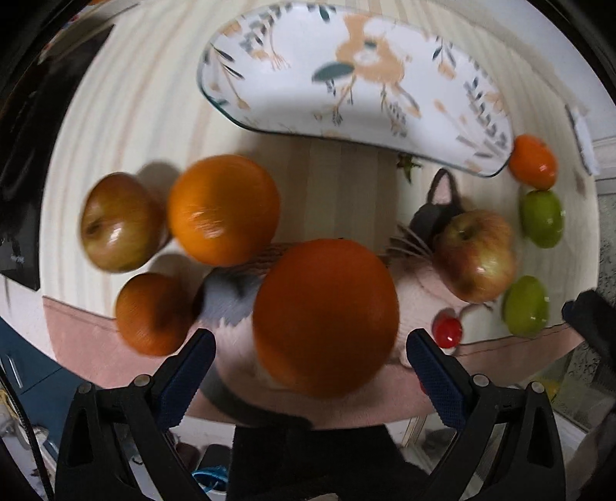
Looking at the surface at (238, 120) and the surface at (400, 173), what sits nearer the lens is the surface at (238, 120).
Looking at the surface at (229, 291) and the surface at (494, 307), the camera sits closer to the surface at (229, 291).
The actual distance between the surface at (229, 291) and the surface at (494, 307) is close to 22.1 cm.
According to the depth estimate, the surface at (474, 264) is 11.6 cm from the camera.
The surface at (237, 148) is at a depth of 13.6 cm.
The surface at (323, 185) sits 14.3 cm from the camera.
